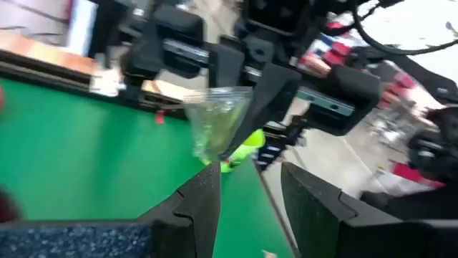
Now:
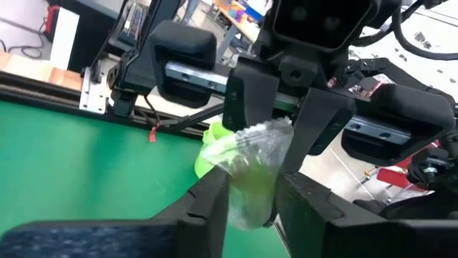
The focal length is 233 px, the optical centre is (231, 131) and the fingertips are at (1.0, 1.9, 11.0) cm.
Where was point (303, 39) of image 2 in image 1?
[268, 23]
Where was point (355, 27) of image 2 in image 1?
[301, 16]
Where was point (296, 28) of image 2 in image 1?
[262, 15]
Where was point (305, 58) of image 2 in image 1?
[267, 39]
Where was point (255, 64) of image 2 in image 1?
[232, 42]
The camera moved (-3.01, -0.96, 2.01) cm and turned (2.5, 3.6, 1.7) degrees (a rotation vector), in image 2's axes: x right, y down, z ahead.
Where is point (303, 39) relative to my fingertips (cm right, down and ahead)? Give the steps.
Match in image 1: (268, 23)
Lens distortion: small
With the camera's turn undone = (268, 23) rotated by (-2.5, -3.6, -1.7) degrees = (250, 35)
Shift in x = 250 - 303 = -53 px
Pixels from centre = 250 - 231 = 19 px
Depth = (focal length * move right - pixels from centre * move ahead) / shift = (233 * (-3.01) - 19 * 2.01) / (-53) = (-701.33 - 38.19) / (-53) = -739.52 / (-53) = 14.0 cm
Right of the camera = (x - centre x) * depth / focal length = (303 - 231) * 14.0 / 233 = 4.3 cm
Down from the camera = (y - centre y) * depth / focal length = (39 - 131) * 14.0 / 233 = -5.5 cm
From the fingertips = (right, down, depth) - fingertips = (4.3, -5.5, 14.0) - (1.0, 1.9, 11.0) = (3.3, -7.4, 3.0) cm
If I closed now, would that point be between the fingertips? no
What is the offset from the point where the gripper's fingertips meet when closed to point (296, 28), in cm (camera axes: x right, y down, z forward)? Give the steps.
Match in image 1: (262, 15)
Lens distortion: small
With the camera's turn undone = (262, 15) rotated by (-2.5, -3.6, -1.7) degrees = (244, 27)
Shift in x = 244 - 296 = -52 px
Pixels from centre = 244 - 231 = 13 px
Depth = (focal length * move right - pixels from centre * move ahead) / shift = (233 * (-3.01) - 13 * 2.01) / (-52) = (-701.33 - 26.13) / (-52) = -727.46 / (-52) = 14.0 cm
Right of the camera = (x - centre x) * depth / focal length = (296 - 231) * 14.0 / 233 = 3.9 cm
Down from the camera = (y - centre y) * depth / focal length = (28 - 131) * 14.0 / 233 = -6.2 cm
From the fingertips = (right, down, depth) - fingertips = (3.9, -6.2, 14.0) - (1.0, 1.9, 11.0) = (2.9, -8.1, 3.0) cm
If I closed now, would that point be between the fingertips? no
